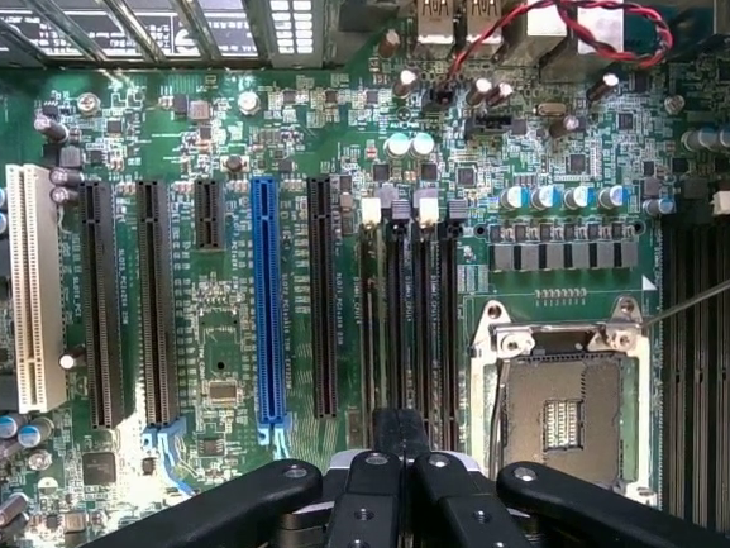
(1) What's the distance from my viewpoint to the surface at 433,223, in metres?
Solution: 0.184
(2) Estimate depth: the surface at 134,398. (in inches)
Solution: 7.4
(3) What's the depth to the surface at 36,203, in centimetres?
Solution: 16.9
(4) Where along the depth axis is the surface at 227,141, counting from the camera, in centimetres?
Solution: 18.9
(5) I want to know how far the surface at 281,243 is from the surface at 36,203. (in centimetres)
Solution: 8.6
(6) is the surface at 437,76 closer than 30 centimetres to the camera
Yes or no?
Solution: Yes
